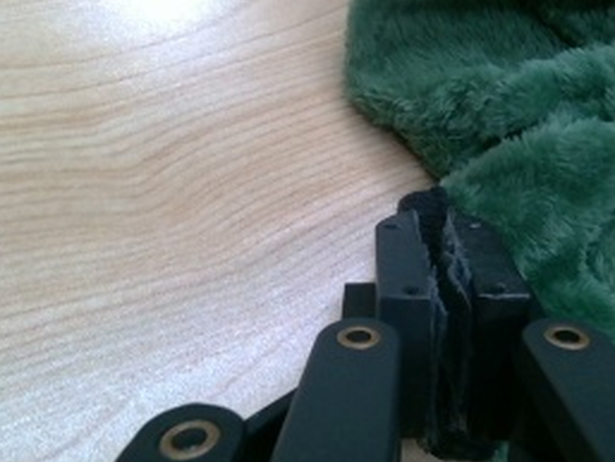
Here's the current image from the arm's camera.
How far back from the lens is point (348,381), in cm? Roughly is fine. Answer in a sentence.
That's 6 cm.
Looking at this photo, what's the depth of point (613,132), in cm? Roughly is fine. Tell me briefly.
Depth: 8 cm.
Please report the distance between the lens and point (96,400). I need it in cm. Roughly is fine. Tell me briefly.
Around 10 cm.
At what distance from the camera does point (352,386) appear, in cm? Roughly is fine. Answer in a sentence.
That's 6 cm.
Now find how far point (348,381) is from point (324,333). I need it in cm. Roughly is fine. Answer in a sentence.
My estimate is 1 cm.
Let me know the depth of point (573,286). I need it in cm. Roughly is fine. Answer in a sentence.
Point (573,286) sits about 9 cm away.
